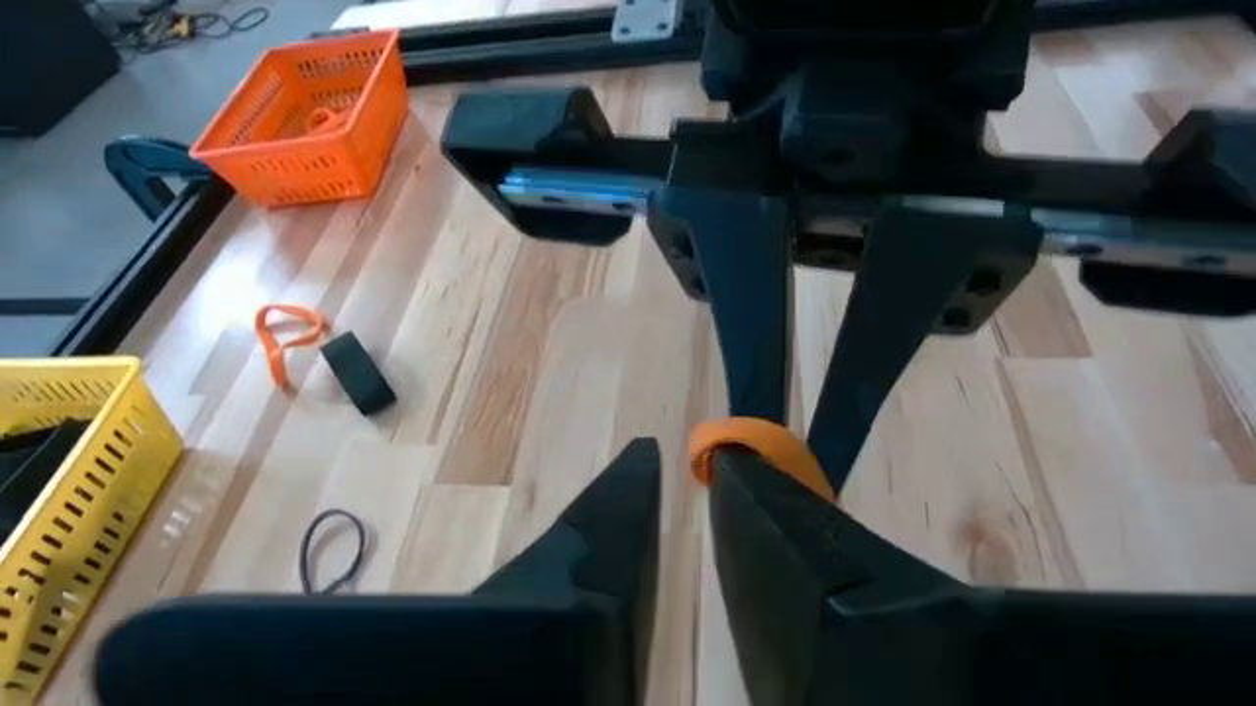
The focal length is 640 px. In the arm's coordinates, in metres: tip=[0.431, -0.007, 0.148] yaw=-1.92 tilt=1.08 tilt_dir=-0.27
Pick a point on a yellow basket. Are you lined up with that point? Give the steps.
Yellow basket: at (63, 548)
Where the gripper would land, going straight down: (730, 698)
Gap right in the image ≈ -0.269 m
Gap up in the image ≈ 0.058 m
Image right, in the arm's axes = (cos(yaw), sin(yaw)) = (cos(-1.92), sin(-1.92)) = (-0.342, -0.940)
Image up, in the arm's axes = (-sin(yaw), cos(yaw)) = (0.940, -0.342)
Move = gap right × image right + gap up × image up = -0.269 × (-0.342, -0.940) + 0.058 × (0.940, -0.342) = (0.147, 0.233) m
Goal = tip + move = (0.431, -0.007) + (0.147, 0.233) = (0.578, 0.226) m
Length of the move = √(0.147² + 0.233²) = 0.275 m
Lined up (within 0.02 m)? 0.275 ≥ 0.02, so no
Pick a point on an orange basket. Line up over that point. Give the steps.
Orange basket: at (263, 153)
Where the gripper would land, going straight down: (730, 698)
Gap right in the image ≈ -0.265 m
Gap up in the image ≈ 0.315 m
Image right, in the arm's axes = (cos(yaw), sin(yaw)) = (cos(-1.92), sin(-1.92)) = (-0.342, -0.940)
Image up, in the arm's axes = (-sin(yaw), cos(yaw)) = (0.940, -0.342)
Move = gap right × image right + gap up × image up = -0.265 × (-0.342, -0.940) + 0.315 × (0.940, -0.342) = (0.387, 0.141) m
Goal = tip + move = (0.431, -0.007) + (0.387, 0.141) = (0.818, 0.134) m
Length of the move = √(0.387² + 0.141²) = 0.412 m
Lined up before the move (within 0.02 m)? 0.412 ≥ 0.02, so no
